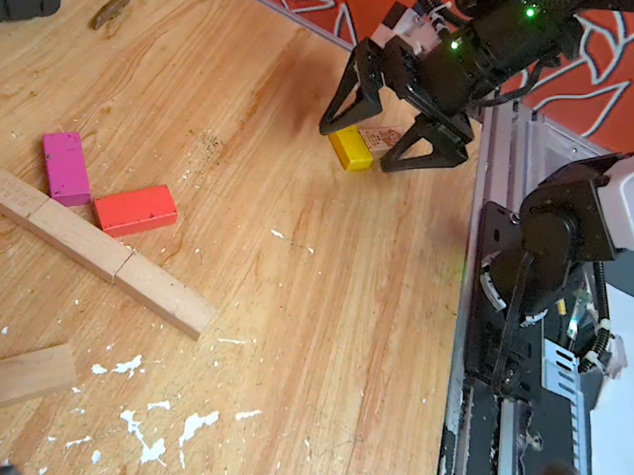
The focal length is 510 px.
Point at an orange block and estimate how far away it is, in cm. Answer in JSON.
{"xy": [138, 210], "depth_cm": 41.0}
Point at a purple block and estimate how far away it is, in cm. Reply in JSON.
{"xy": [67, 173], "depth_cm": 40.7}
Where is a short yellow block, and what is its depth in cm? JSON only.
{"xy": [350, 148], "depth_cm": 53.3}
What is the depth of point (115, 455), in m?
0.322
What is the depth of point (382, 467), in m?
0.372
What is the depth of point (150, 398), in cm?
34.7
